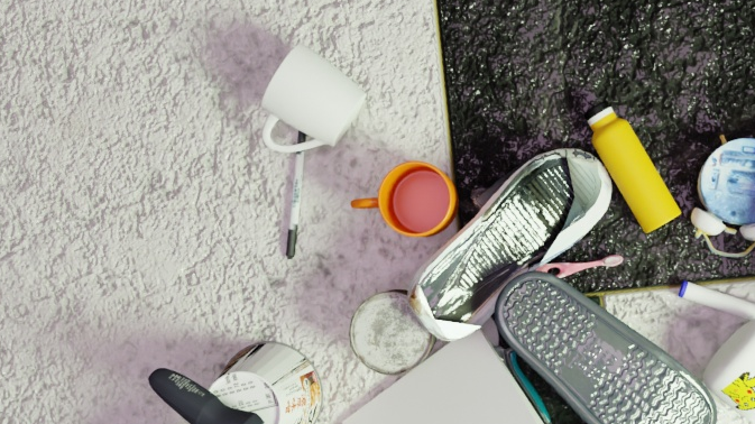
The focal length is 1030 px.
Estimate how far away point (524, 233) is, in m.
1.067
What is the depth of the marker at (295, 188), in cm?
115.8
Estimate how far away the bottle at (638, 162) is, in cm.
109.3
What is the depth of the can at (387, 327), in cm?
112.6
